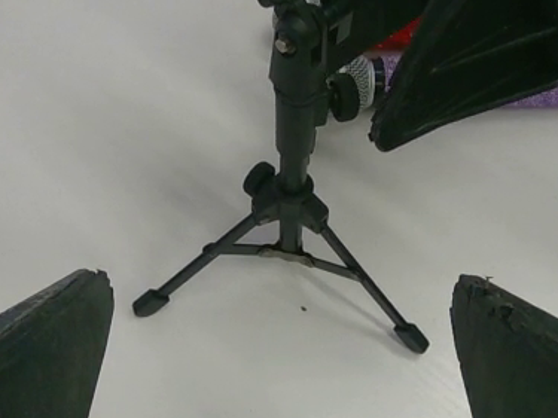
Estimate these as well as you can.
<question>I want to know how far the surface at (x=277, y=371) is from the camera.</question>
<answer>approx. 34.9 centimetres</answer>
